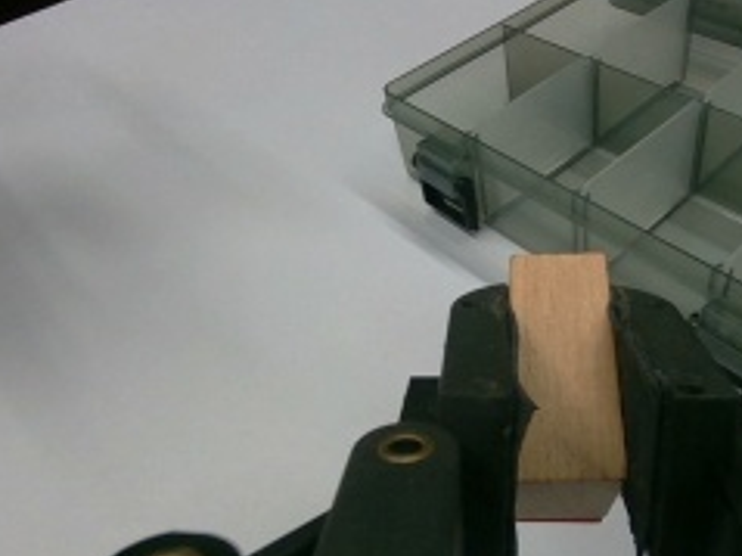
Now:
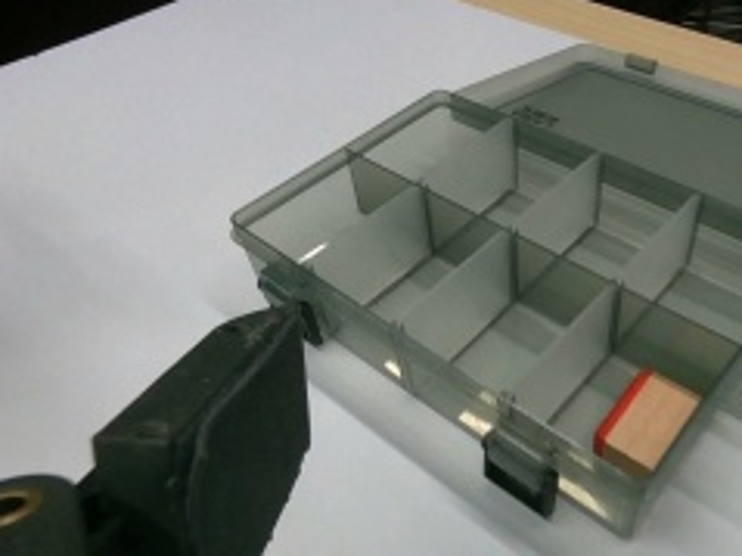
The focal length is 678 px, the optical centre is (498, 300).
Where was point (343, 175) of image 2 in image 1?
[497, 54]
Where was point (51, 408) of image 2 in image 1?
[190, 290]
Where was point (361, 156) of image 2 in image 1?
[523, 32]
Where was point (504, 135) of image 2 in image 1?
[678, 12]
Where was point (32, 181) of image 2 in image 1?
[164, 79]
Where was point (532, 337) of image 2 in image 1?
[716, 230]
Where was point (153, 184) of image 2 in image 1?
[284, 81]
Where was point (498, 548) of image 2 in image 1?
hidden
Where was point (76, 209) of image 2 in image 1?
[207, 104]
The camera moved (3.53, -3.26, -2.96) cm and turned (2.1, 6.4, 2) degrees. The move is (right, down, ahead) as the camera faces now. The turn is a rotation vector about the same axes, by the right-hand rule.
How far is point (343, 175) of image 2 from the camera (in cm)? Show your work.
In image 1: (497, 54)
Lens distortion: small
With the camera's turn undone = (497, 54) rotated by (-2.1, -6.4, -2) degrees = (413, 82)
Parallax in y = 82 - 175 = -93 px
Pixels from centre = 82 - 300 = -218 px
Depth = (focal length · move down - pixels from centre · move ahead) / parallax = (678 · (-3.26) - (-218) · (-2.96)) / (-93) = (-2210.28 - 645.28) / (-93) = -2855.56 / (-93) = 30.7 cm
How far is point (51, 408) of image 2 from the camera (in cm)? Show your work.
In image 1: (190, 290)
Lens distortion: small
With the camera's turn undone = (190, 290) rotated by (-2.1, -6.4, -2) degrees = (93, 328)
Parallax in y = 328 - 408 = -80 px
Pixels from centre = 328 - 300 = 28 px
Depth = (focal length · move down - pixels from centre · move ahead) / parallax = (678 · (-3.26) - 28 · (-2.96)) / (-80) = (-2210.28 - (-82.88)) / (-80) = -2127.4 / (-80) = 26.6 cm
